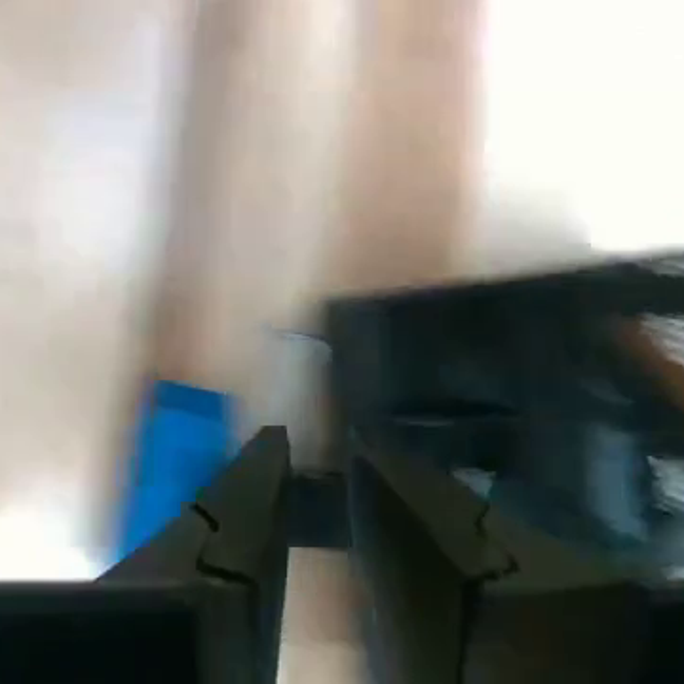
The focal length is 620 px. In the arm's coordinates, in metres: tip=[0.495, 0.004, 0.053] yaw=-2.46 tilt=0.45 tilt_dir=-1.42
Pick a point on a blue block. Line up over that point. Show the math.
Blue block: at (166, 462)
Spot straight below the gripper: (256, 420)
Offset right in the image ~ -0.025 m
Offset up in the image ~ -0.010 m
Image right, in the arm's axes = (cos(yaw), sin(yaw)) = (cos(-2.46), sin(-2.46)) = (-0.777, -0.630)
Image up, in the arm's axes = (-sin(yaw), cos(yaw)) = (0.630, -0.777)
Move = offset right * image right + offset up * image up = -0.025 * (-0.777, -0.630) + (-0.010) * (0.630, -0.777) = (0.013, 0.024) m
Target = tip + move = (0.495, 0.004) + (0.013, 0.024) = (0.508, 0.028) m
Length of the move = sqrt(0.013**2 + 0.024**2) = 0.027 m
Lined up before the move (within 0.02 m)? 0.027 >= 0.02, so no
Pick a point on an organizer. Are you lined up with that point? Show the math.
Organizer: at (637, 407)
Spot straight below the gripper: (256, 420)
Offset right in the image ~ 0.089 m
Offset up in the image ~ 0.005 m
Image right, in the arm's axes = (cos(yaw), sin(yaw)) = (cos(-2.46), sin(-2.46)) = (-0.777, -0.630)
Image up, in the arm's axes = (-sin(yaw), cos(yaw)) = (0.630, -0.777)
Move = offset right * image right + offset up * image up = 0.089 * (-0.777, -0.630) + 0.005 * (0.630, -0.777) = (-0.066, -0.060) m
Target = tip + move = (0.495, 0.004) + (-0.066, -0.060) = (0.429, -0.056) m
Length of the move = sqrt((-0.066)**2 + (-0.060)**2) = 0.089 m
Lined up (within 0.02 m)? 0.089 >= 0.02, so no
